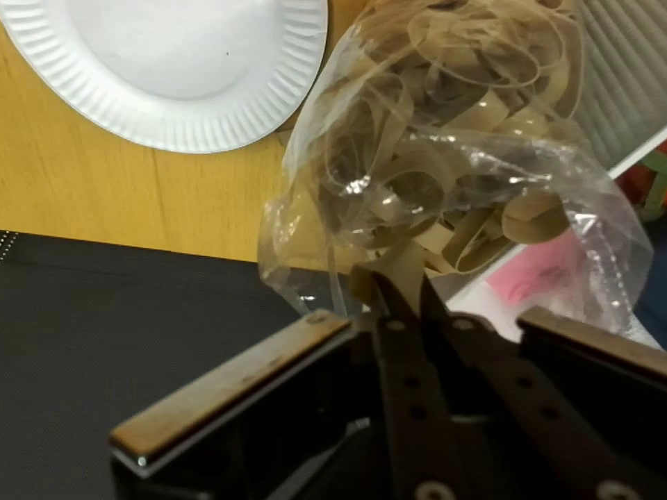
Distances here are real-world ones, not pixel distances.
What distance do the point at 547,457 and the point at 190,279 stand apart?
52.1 centimetres

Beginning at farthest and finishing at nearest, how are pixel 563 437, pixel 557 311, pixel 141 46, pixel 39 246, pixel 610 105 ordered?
1. pixel 39 246
2. pixel 557 311
3. pixel 141 46
4. pixel 610 105
5. pixel 563 437

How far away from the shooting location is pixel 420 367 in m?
0.103

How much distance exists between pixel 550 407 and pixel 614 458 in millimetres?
15

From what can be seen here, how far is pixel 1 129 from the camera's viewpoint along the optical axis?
17.20 inches

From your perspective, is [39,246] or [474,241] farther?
[39,246]

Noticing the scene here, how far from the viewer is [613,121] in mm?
240

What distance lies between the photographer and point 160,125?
15.99 inches

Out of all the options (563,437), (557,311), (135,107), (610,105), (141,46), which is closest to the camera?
(563,437)

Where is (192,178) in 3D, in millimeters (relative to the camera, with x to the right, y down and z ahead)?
(-130, -66, 463)

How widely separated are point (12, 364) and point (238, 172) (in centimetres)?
30.8

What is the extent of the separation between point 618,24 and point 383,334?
0.229 meters

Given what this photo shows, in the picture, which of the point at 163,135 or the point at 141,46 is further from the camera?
the point at 163,135

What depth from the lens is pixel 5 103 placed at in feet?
1.362

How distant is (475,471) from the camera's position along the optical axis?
0.083 m

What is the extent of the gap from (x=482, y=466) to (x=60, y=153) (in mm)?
473

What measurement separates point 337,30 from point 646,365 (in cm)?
30.4

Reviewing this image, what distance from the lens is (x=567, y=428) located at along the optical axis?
0.086m

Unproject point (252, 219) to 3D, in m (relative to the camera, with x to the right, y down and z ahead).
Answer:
(-0.080, -0.030, 0.498)

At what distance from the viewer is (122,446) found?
0.275 ft

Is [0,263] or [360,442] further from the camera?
[0,263]

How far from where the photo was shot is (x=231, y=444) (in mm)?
89

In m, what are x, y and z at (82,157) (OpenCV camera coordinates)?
(-0.228, -0.084, 0.454)
